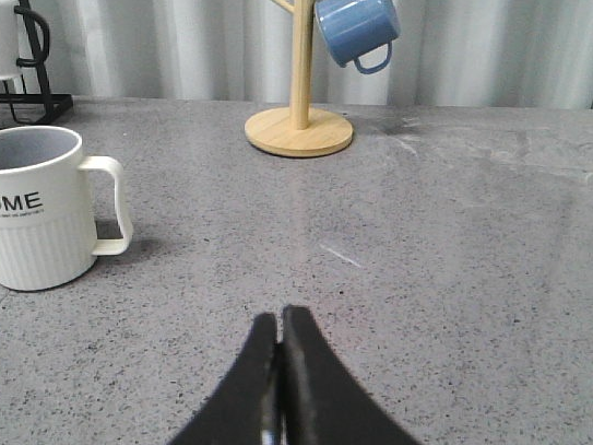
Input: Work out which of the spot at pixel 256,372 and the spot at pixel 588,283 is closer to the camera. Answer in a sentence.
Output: Between the spot at pixel 256,372 and the spot at pixel 588,283, the lens is nearest to the spot at pixel 256,372.
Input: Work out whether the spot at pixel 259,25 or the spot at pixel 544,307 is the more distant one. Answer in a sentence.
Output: Seen from the camera, of the spot at pixel 259,25 and the spot at pixel 544,307 the further one is the spot at pixel 259,25.
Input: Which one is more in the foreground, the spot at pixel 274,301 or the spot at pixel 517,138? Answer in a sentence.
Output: Comparing the spot at pixel 274,301 with the spot at pixel 517,138, the nearer to the camera is the spot at pixel 274,301.
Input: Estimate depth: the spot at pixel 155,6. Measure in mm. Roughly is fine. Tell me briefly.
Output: The depth of the spot at pixel 155,6 is 721 mm.
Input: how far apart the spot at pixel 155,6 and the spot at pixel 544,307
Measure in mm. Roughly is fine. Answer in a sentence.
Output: The spot at pixel 155,6 and the spot at pixel 544,307 sit about 611 mm from each other.
